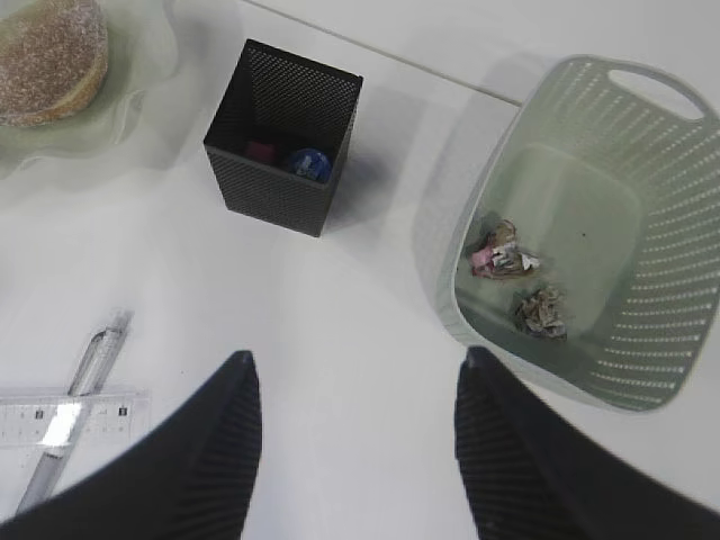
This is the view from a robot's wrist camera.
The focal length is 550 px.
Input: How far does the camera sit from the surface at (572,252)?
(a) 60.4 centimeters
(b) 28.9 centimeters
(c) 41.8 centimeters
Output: (c) 41.8 centimeters
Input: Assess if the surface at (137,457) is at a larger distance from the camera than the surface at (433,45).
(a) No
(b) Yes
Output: (a) No
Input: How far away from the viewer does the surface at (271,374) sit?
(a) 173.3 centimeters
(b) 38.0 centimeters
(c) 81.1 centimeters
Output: (b) 38.0 centimeters
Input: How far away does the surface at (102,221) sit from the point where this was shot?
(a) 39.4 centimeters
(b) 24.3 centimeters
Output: (a) 39.4 centimeters
